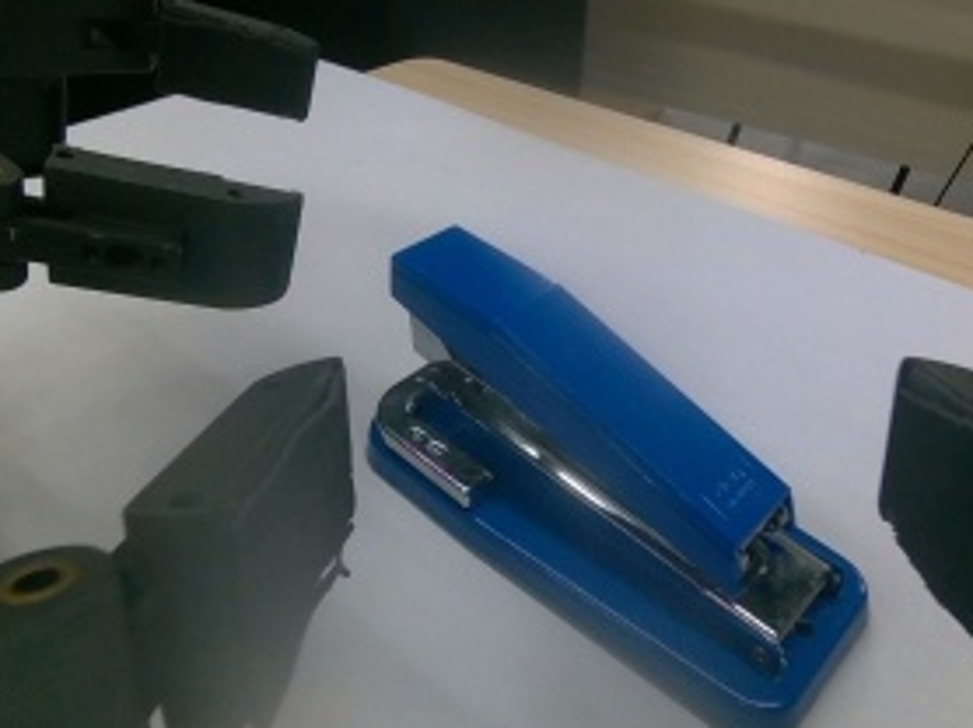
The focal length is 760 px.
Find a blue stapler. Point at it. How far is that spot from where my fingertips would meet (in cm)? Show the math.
Where the fingertips would meet: at (608, 400), depth ≈ 11.2 cm
Blue stapler: at (547, 446), depth ≈ 18.5 cm
Ahead = object depth - fingertip depth = 18.5 - 11.2 = 7.3 cm
Right of the fingertips ≈ -0.9 cm
Down from the fingertips ≈ 1.5 cm
Distance = √(ahead² + right² + down²) = √(7.3² + (-0.9)² + 1.5²) = 7.5 cm
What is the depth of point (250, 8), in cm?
80.4
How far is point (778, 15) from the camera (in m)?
1.308
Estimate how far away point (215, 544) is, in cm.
6.4
